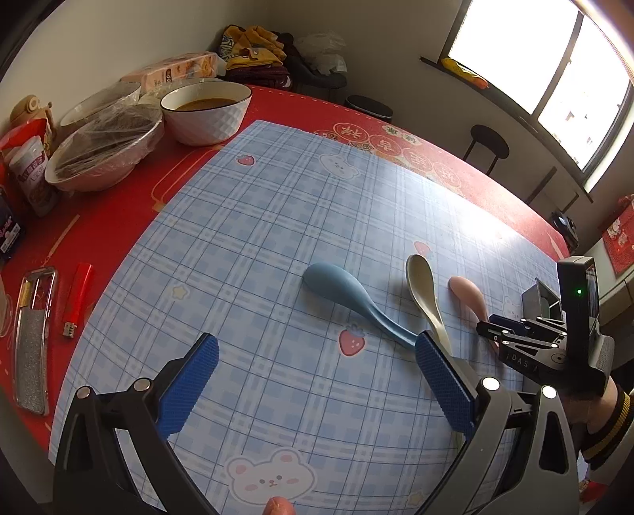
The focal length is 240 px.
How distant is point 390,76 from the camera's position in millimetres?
889

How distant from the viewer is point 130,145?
195 mm

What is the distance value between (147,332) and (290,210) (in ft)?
0.66

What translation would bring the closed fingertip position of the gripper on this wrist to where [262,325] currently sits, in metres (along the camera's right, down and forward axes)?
(-0.044, 0.018, 0.069)

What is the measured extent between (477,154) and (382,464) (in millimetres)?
1420

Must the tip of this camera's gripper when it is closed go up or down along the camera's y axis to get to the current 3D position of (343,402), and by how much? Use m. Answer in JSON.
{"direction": "down", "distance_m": 0.080}

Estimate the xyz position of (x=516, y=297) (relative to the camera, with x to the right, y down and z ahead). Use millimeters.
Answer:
(325, 54, 291)

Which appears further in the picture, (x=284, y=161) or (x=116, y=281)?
(x=284, y=161)

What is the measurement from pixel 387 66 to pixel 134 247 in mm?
1255

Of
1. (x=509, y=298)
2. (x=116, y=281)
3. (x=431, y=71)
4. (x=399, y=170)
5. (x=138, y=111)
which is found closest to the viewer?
(x=116, y=281)

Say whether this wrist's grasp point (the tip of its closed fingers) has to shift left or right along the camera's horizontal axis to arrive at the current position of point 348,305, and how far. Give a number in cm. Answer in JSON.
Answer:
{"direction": "right", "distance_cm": 3.0}

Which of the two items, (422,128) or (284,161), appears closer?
(284,161)

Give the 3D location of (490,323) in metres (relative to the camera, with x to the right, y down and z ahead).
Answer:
(0.206, 0.071, 0.226)

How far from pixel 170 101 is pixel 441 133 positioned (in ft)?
4.11

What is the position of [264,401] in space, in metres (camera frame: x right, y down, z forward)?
(-0.039, 0.107, 0.165)

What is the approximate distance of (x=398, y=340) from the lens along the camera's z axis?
0.698ft

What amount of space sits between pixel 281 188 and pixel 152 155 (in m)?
0.22

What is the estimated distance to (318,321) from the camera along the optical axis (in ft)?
0.70

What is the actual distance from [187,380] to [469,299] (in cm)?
29.3

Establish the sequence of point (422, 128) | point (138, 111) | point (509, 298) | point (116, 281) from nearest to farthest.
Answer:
point (116, 281)
point (138, 111)
point (509, 298)
point (422, 128)

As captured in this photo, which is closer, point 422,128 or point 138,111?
point 138,111

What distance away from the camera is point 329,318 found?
0.22m

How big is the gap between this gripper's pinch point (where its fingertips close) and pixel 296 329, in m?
0.08

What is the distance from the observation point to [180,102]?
1.000 feet

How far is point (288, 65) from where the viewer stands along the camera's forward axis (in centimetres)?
70.8

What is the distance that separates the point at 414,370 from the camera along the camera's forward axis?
203mm

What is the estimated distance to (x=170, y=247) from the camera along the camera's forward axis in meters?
0.22
